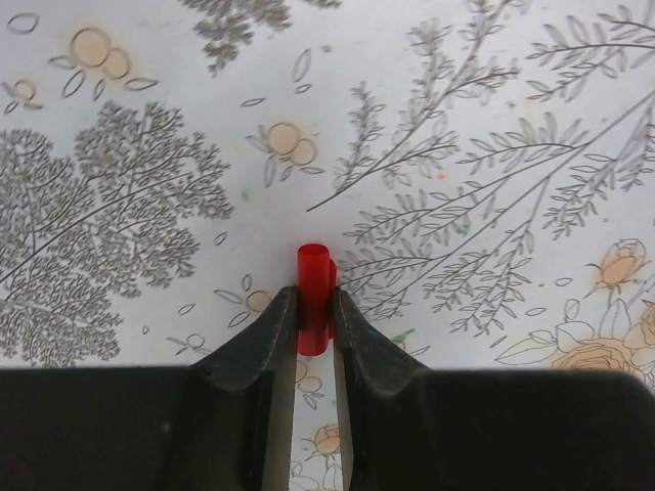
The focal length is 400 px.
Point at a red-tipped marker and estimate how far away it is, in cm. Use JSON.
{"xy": [317, 270], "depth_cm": 13.5}
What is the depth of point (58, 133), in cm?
12.3
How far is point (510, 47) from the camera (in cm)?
11.7
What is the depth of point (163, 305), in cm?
15.1
